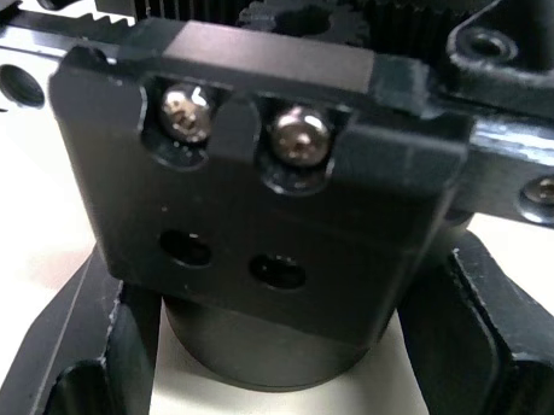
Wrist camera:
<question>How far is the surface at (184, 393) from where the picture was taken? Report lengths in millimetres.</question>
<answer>approx. 86 millimetres</answer>
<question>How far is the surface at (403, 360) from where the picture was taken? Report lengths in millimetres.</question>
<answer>approx. 94 millimetres</answer>
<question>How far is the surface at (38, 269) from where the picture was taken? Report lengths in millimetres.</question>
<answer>approx. 95 millimetres</answer>
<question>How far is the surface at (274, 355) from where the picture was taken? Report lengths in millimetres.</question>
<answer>approx. 74 millimetres</answer>
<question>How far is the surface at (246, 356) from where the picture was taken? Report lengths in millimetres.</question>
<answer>approx. 76 millimetres</answer>
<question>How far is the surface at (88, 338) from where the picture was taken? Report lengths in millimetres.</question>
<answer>approx. 61 millimetres</answer>
